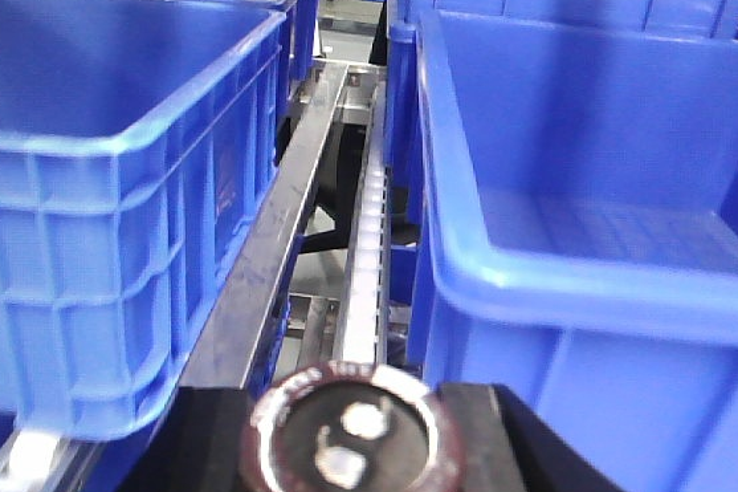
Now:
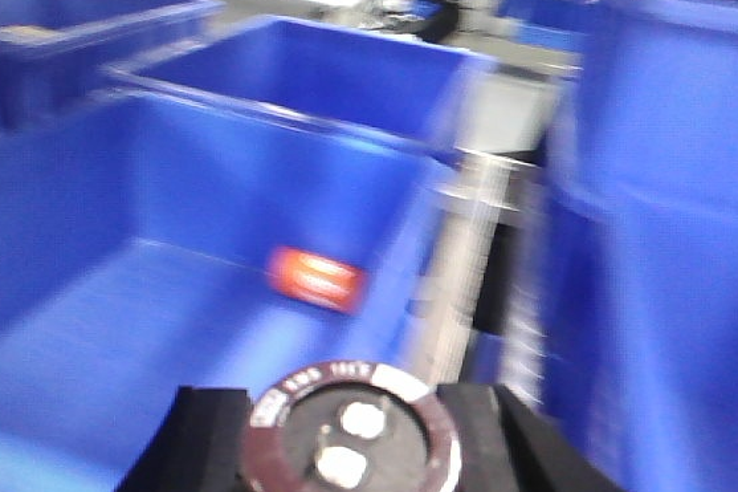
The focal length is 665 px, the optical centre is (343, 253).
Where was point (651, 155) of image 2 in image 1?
out of view
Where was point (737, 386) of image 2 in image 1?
[550, 175]
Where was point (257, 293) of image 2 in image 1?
hidden
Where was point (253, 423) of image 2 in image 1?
on the gripper
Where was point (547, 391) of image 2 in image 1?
[400, 207]
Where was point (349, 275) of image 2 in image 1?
hidden
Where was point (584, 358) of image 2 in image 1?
[420, 155]
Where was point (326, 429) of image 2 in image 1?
moved
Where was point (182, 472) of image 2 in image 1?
on the gripper
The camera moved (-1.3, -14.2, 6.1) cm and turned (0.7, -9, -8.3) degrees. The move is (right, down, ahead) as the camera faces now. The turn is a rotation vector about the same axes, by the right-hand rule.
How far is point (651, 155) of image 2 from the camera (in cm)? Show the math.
Same point in image 1: out of view, so can't triangulate
Depth by eye ≈ 53.0 cm
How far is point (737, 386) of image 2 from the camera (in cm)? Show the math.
Same point in image 1: (550, 175)
Lens distortion: small
Corrected for the turn = (550, 175) rotated by (-0.7, 9, 8.3) degrees = (680, 219)
Parallax in y = 219 - 386 = -167 px
Pixels from centre = 219 - 253 = -34 px
Depth = (focal length · move down - pixels from centre · move ahead) / parallax = (665 · (-14.2) - (-34) · 6.1) / (-167) = (-9443 - (-207.4)) / (-167) = -9235.6 / (-167) = 55.3 cm
